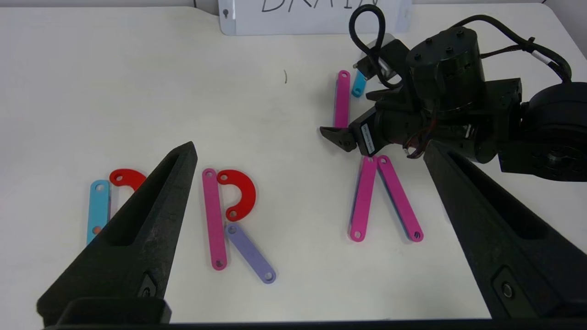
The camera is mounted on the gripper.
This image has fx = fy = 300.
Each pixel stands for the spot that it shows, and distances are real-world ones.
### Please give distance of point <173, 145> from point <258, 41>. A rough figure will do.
0.24 m.

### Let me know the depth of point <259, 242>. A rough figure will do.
0.37 m.

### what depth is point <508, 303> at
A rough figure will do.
0.08 m.

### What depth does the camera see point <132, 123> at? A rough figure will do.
0.41 m.

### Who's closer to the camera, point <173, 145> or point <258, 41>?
Point <173, 145>.

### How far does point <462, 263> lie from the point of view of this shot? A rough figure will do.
0.41 m.

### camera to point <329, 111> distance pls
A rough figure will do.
0.48 m.

